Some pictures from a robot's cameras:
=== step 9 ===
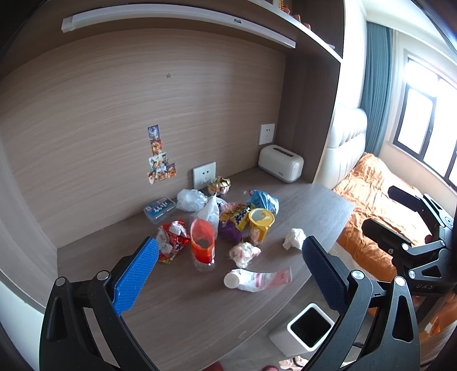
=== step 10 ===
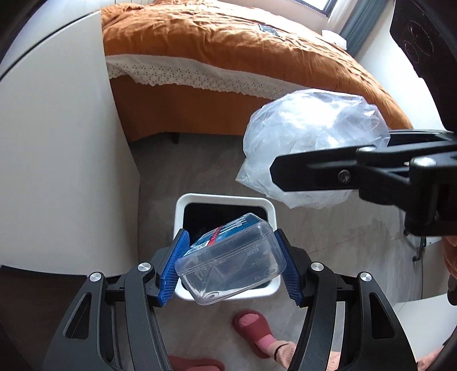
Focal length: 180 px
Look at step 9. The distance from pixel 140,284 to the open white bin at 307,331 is 0.969m.
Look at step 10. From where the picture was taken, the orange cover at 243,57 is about 0.363m away.
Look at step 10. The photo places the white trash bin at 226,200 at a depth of 0.360m.
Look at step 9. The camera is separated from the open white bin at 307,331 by 0.617m.
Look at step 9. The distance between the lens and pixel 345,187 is 1.110m.
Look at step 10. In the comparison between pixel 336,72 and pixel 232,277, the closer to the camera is pixel 232,277.
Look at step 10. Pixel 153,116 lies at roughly 0.494m from the camera.
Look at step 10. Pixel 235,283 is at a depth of 0.074m.
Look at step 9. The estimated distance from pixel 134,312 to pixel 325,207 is 0.634m.
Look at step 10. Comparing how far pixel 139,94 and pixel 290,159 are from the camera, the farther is pixel 139,94.
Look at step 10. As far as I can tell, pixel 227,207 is 0.366m from the camera.
